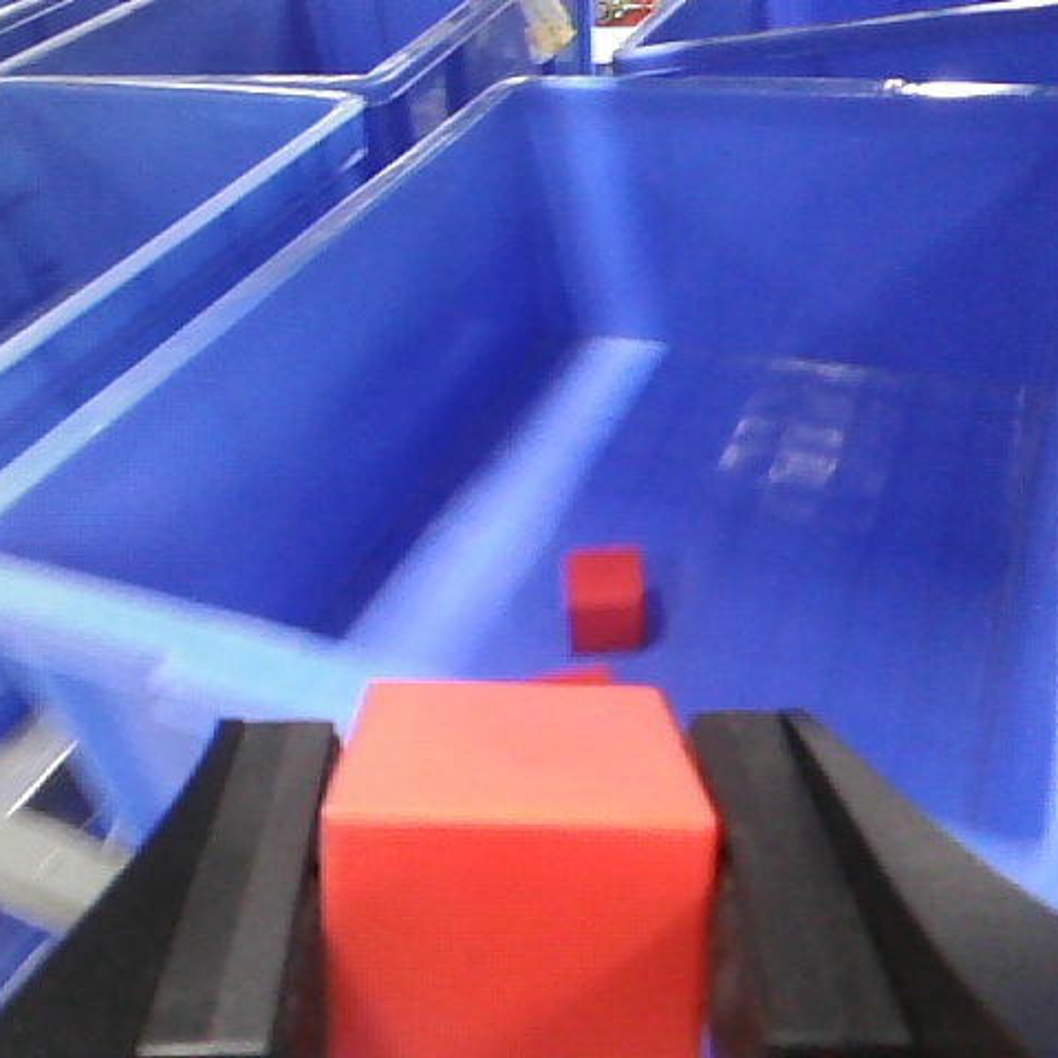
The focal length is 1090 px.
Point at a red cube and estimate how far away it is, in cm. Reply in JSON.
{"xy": [508, 796], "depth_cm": 9.3}
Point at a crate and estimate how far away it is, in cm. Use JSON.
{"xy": [794, 265], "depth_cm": 66.6}
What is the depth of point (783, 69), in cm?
72.4
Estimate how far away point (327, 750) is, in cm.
10.4
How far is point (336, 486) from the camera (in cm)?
56.0
